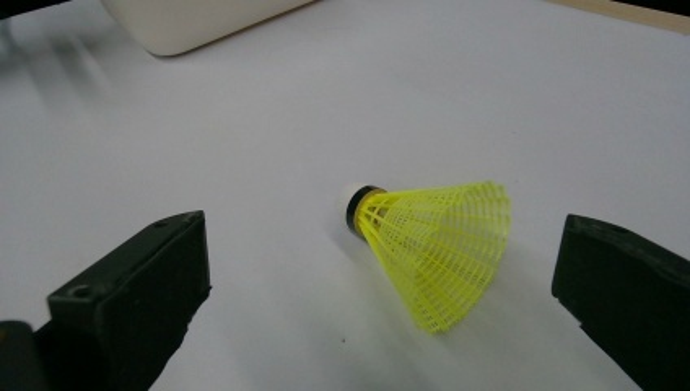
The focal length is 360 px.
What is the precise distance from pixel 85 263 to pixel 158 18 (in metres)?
0.230

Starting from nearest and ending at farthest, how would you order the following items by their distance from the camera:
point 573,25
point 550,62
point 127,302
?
point 127,302 < point 550,62 < point 573,25

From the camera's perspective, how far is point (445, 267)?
170 mm

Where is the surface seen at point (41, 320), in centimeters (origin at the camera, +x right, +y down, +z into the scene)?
(-15.1, 6.2, 17.5)

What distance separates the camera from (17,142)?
0.913ft

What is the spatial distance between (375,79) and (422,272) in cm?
17.7

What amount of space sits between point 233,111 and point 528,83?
0.225 metres

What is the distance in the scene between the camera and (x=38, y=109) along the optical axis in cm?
30.8

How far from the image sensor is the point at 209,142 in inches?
10.03

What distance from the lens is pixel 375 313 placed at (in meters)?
0.159

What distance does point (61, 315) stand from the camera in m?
0.054

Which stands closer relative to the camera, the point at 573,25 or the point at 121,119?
the point at 121,119

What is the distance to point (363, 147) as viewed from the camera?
0.234 m

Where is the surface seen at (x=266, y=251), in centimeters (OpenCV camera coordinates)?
(-4.2, 3.0, 18.8)

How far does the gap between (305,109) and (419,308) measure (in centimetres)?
17.2

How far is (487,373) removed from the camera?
13.8 cm

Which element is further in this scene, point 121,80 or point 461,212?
point 121,80

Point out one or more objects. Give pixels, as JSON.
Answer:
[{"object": "shuttlecock", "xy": [436, 240]}]
